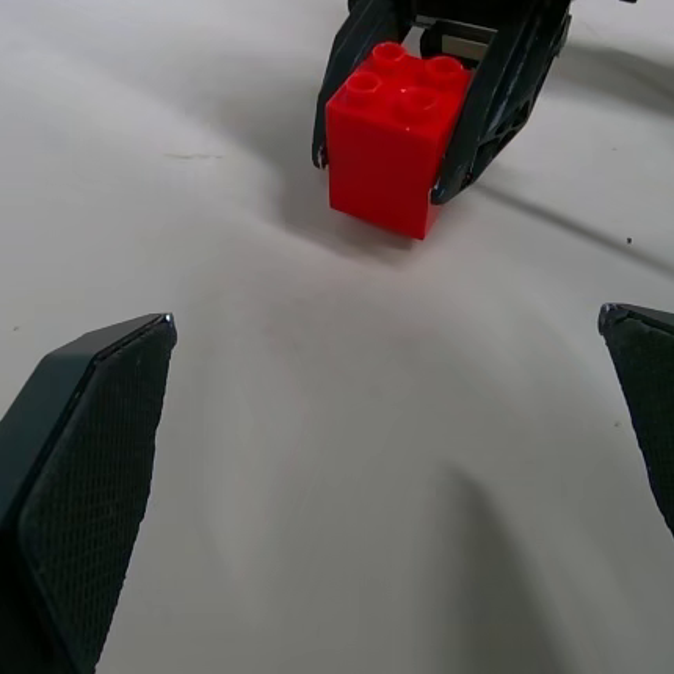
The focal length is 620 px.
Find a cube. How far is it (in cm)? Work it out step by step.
Pixel: (395, 134)
Edge pixels: (363, 220), (408, 54)
Size in the image = √((408 − 363)² + (220 − 54)²) = 172 px
True size ≈ 4.7 cm
Distance from the camera = focal length × true size / size in the image = 620 × 4.7 / 172 = 16.9 cm
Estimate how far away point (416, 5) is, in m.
0.196
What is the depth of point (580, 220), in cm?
19.9
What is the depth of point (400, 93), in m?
0.161
